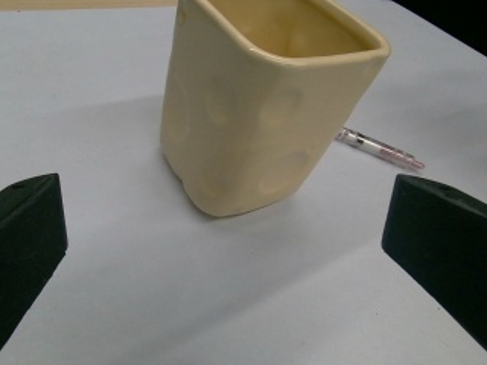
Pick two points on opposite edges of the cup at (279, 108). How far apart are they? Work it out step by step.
Actual size ≈ 10.3 cm
Opposite edges: (163, 108), (353, 108)
Apparent size = 353 − 163 = 190 px
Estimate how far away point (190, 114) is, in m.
0.17
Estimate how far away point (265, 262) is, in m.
0.19
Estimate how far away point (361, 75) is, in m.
0.15
